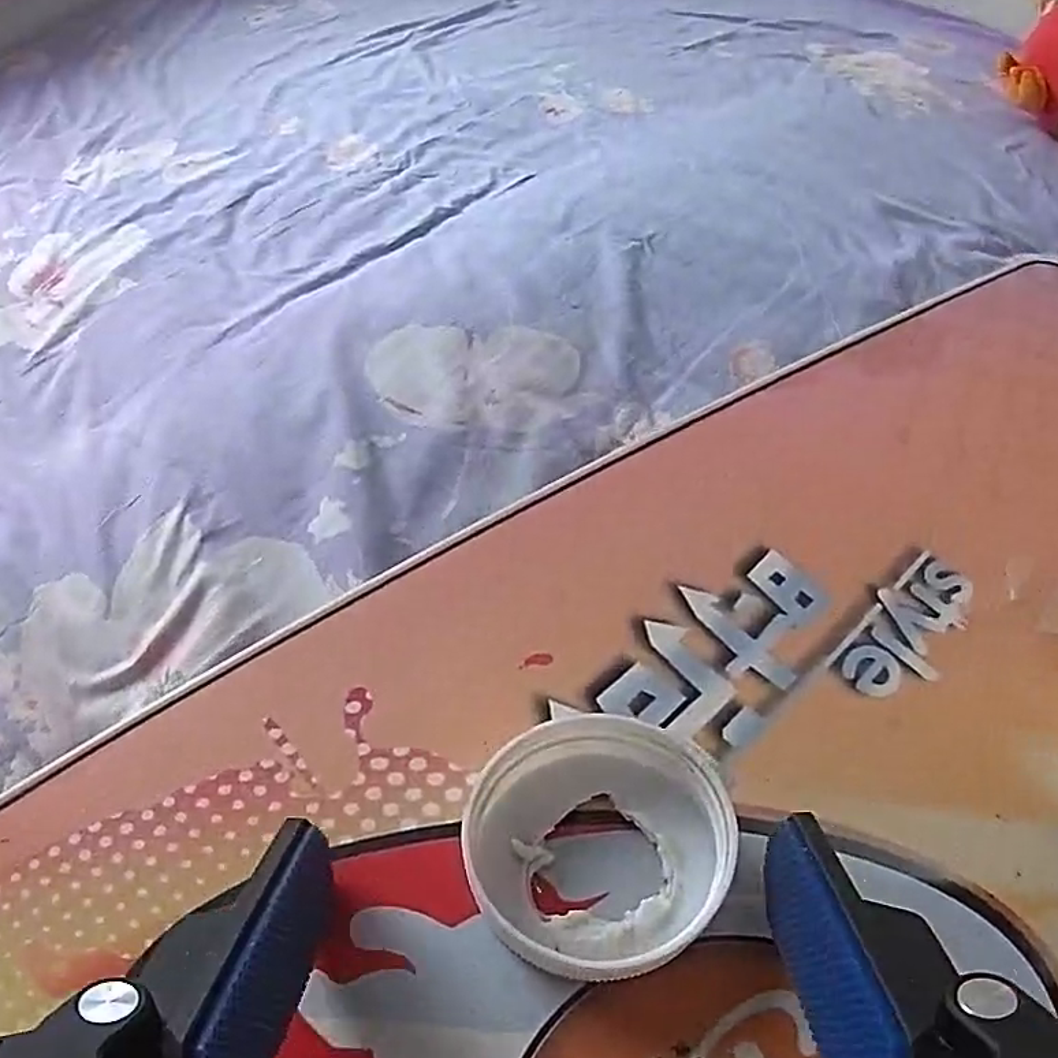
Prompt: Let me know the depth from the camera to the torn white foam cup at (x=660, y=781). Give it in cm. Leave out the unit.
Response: 12.6

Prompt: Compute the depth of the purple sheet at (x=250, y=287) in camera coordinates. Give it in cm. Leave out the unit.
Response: 60.9

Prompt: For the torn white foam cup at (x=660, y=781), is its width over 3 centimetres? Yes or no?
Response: Yes

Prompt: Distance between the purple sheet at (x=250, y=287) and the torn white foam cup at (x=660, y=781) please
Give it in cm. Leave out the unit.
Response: 62.2

